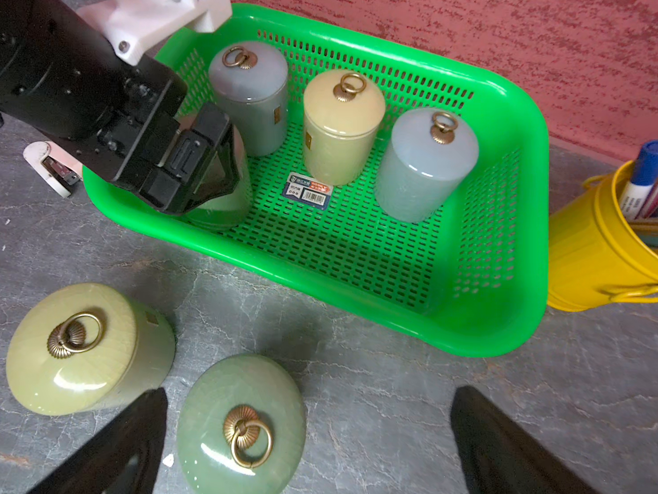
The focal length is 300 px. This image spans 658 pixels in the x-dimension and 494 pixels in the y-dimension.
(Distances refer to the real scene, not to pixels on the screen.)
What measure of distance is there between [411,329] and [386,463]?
132 millimetres

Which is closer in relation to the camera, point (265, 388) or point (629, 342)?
point (265, 388)

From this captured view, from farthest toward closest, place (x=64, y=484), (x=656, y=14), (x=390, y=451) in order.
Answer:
(x=656, y=14)
(x=390, y=451)
(x=64, y=484)

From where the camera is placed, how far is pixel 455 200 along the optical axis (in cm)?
36.1

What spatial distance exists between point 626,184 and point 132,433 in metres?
0.370

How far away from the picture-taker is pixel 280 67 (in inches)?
11.46

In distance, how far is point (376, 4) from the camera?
1.260 ft

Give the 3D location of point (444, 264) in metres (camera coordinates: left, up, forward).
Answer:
(-0.121, -0.016, 0.330)

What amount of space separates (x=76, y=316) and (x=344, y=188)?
0.898ft

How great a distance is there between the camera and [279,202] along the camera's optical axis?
13.32 inches

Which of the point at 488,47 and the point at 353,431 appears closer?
the point at 353,431

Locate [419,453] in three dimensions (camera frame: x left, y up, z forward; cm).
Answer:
(-7.6, -16.5, 27.1)

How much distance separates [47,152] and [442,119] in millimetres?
414

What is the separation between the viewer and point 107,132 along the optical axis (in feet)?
0.507

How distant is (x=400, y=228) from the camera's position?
345mm

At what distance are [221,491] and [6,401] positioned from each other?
0.230 meters

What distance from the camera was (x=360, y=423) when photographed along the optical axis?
0.273 meters

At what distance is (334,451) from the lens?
0.263 metres

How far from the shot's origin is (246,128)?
0.311 meters

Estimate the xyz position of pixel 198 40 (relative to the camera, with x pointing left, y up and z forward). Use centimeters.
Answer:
(14.0, 20.6, 30.3)

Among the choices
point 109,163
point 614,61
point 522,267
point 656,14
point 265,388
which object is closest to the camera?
point 109,163

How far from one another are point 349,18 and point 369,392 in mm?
438

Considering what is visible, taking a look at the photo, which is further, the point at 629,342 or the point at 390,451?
the point at 629,342
